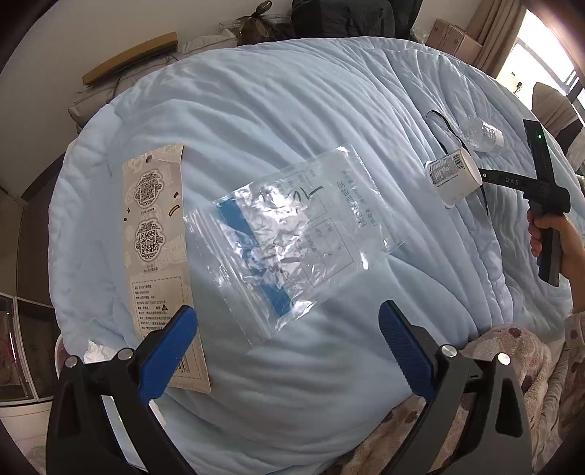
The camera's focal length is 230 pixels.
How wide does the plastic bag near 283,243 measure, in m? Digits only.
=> 0.099
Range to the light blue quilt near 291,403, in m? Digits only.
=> 0.131
